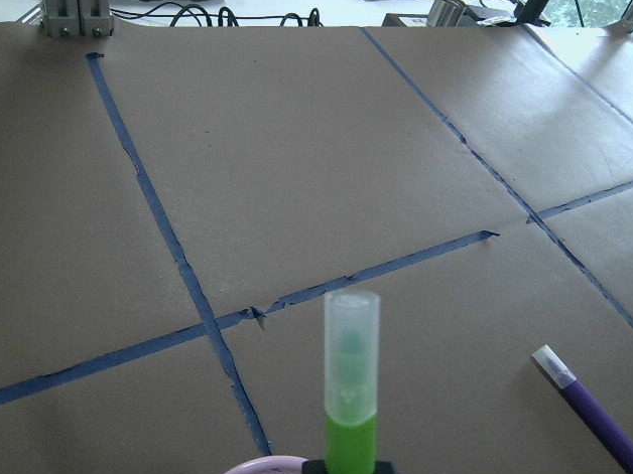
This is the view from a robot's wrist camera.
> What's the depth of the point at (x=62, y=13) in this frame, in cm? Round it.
approx. 48cm
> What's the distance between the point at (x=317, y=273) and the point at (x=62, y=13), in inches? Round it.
approx. 15in
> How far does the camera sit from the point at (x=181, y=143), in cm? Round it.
approx. 46cm
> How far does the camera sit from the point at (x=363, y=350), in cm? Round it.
approx. 14cm
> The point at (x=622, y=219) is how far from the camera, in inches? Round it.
approx. 23in
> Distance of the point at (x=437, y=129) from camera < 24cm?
no
